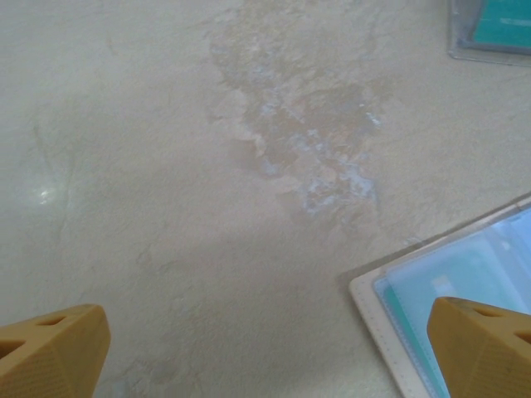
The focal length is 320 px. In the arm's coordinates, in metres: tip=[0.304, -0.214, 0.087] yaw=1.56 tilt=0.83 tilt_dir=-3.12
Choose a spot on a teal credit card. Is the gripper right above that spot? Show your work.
Teal credit card: pixel (504, 21)
Spot straight below the gripper: (268, 319)
Error right in the image ≈ 0.139 m
Error up in the image ≈ 0.167 m
Image right, in the arm's axes = (cos(yaw), sin(yaw)) = (cos(1.56), sin(1.56)) = (0.011, 1.000)
Image up, in the arm's axes = (-sin(yaw), cos(yaw)) = (-1.000, 0.011)
Move = error right × image right + error up × image up = 0.139 × (0.011, 1.000) + 0.167 × (-1.000, 0.011) = (-0.165, 0.141) m
Target = tip + move = (0.304, -0.214) + (-0.165, 0.141) = (0.139, -0.073) m
Length of the move = √((-0.165)² + 0.141²) = 0.217 m
Lined up (within 0.02 m)? 0.217 ≥ 0.02, so no
